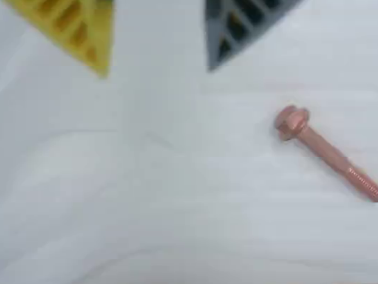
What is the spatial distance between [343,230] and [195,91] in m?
0.133

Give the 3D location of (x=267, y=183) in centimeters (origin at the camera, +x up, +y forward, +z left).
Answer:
(-2.8, 21.8, -5.3)

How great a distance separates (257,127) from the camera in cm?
21.8

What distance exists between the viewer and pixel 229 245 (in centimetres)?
22.0

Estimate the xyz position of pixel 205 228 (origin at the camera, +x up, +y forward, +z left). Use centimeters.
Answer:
(-5.8, 22.1, -1.1)

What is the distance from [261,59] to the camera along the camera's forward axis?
0.214 meters

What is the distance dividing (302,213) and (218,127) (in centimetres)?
7.9

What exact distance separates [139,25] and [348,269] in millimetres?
212

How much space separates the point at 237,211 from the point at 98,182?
9.8cm

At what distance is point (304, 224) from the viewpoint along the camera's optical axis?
21.5 cm

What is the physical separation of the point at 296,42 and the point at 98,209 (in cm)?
17.5

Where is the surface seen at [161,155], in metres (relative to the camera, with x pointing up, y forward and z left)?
(-0.009, 0.223, 0.019)

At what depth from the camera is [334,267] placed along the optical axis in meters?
0.212

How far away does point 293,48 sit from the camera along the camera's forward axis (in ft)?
0.694

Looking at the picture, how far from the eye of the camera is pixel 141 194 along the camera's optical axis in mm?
223

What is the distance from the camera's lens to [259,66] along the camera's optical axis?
0.704 feet

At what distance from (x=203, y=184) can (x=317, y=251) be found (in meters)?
0.086

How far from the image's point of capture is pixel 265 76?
0.215m
